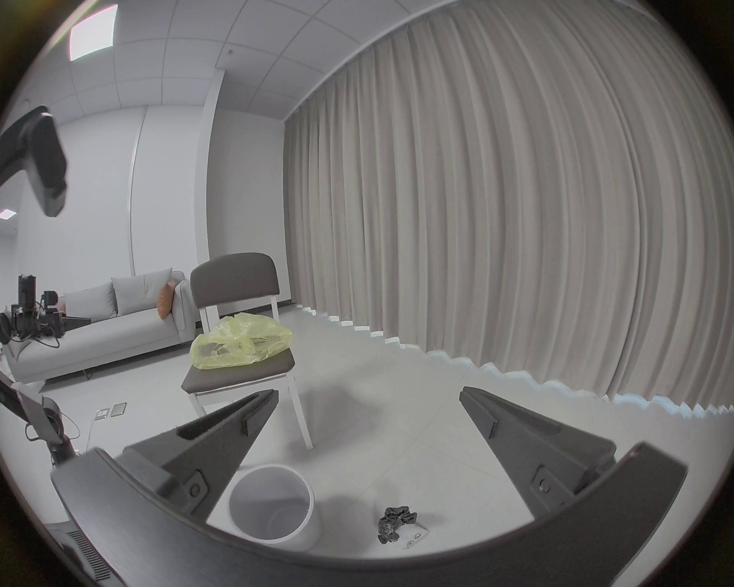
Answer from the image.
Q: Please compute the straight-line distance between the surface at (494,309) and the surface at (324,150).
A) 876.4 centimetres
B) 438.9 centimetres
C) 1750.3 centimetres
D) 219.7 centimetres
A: D) 219.7 centimetres
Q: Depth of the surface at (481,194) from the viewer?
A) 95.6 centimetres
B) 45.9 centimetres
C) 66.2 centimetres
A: A) 95.6 centimetres
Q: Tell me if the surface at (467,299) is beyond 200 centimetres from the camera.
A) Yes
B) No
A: B) No
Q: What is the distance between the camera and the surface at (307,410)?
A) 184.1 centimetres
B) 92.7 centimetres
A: B) 92.7 centimetres
